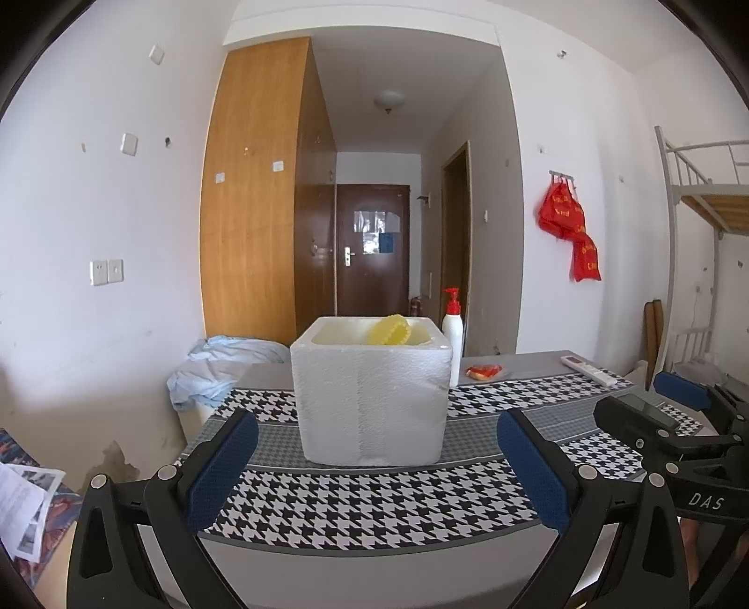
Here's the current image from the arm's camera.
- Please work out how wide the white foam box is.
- Roughly 0.173 m
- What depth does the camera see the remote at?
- Roughly 0.622 m
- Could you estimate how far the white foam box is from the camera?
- Roughly 0.315 m
